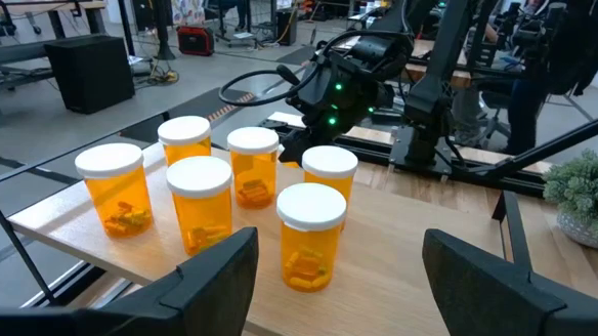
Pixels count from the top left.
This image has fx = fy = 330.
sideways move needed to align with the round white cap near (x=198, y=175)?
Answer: left: 9.4 centimetres
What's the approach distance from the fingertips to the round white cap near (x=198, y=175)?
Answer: 12.3 centimetres
